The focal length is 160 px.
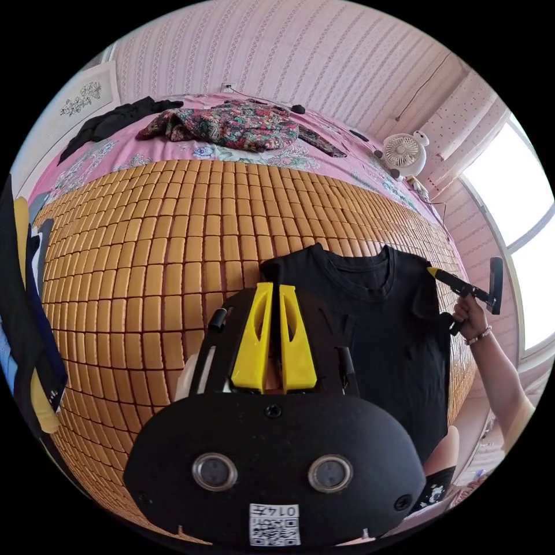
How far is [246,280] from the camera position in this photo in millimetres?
204

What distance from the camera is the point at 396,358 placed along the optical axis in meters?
0.238

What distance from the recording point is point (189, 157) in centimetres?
26.0

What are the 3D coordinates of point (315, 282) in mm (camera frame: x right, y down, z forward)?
(52, 0, 236)

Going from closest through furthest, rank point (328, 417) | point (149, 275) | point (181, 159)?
point (328, 417)
point (149, 275)
point (181, 159)

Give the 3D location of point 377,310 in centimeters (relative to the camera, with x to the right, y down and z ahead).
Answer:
(17.5, 4.9, 25.9)

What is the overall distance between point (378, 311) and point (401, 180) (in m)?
0.870

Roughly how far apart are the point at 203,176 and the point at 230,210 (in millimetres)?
107

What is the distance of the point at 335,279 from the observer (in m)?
0.248

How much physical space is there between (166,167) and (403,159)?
105.9cm

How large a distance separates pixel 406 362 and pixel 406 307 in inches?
4.58

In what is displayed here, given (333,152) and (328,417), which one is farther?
(333,152)

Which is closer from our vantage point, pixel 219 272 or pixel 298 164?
pixel 219 272

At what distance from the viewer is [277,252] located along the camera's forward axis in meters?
0.234

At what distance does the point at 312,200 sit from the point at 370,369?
33.4cm

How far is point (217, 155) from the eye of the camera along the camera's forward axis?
0.944ft

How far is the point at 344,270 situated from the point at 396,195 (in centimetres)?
58.8

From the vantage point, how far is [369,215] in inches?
14.43

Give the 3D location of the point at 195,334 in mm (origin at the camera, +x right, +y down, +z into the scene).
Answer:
(-94, 57, 160)

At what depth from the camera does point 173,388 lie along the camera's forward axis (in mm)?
130

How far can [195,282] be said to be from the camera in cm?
18.1

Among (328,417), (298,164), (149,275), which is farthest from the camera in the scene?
(298,164)

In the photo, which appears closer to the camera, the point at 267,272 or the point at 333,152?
the point at 267,272
